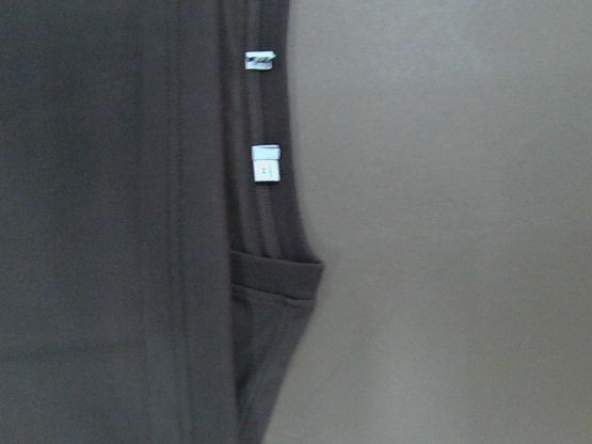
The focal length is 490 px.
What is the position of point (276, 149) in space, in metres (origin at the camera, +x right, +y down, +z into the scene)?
(-0.010, -0.037, 0.252)

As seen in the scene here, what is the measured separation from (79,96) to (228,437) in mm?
192

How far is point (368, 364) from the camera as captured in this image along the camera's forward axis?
0.247 meters

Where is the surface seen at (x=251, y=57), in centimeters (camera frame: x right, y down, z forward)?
(-2.3, -8.5, 25.5)

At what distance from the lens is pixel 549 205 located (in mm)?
244

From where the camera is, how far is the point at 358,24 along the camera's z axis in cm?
25.1

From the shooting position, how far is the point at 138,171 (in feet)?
0.847

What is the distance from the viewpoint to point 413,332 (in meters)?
0.246

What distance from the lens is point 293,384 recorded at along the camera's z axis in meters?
0.248

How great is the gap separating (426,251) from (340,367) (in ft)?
0.238

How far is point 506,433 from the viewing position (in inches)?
9.53

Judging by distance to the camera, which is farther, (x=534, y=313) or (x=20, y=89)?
(x=20, y=89)

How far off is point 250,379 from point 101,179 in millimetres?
128

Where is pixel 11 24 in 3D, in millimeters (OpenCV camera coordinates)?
(-151, -105, 264)

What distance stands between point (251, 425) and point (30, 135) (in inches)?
7.46

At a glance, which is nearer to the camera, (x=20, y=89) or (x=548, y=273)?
(x=548, y=273)

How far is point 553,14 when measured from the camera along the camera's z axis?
0.799 feet

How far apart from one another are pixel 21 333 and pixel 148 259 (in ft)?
0.246

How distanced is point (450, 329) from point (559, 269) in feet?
0.203

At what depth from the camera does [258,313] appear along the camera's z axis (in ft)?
0.820
